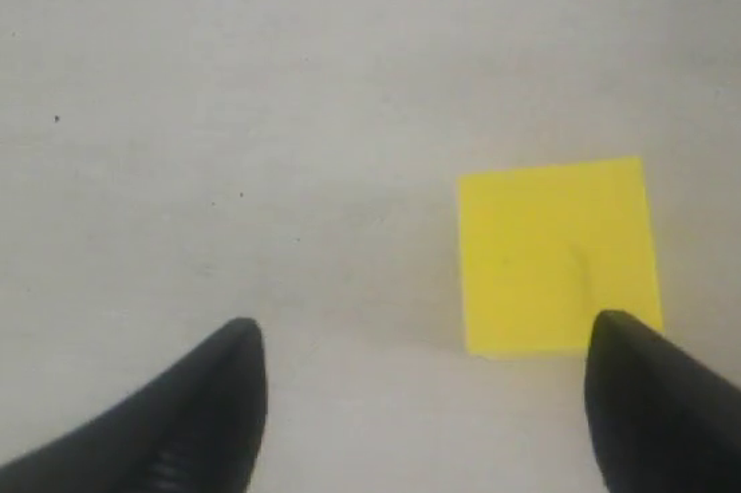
Is the yellow cube's width bigger than 10 cm?
[a] Yes [b] No

[b]

From where this photo was taken, how far away is the yellow cube?
[a] 12 cm [b] 22 cm

[b]

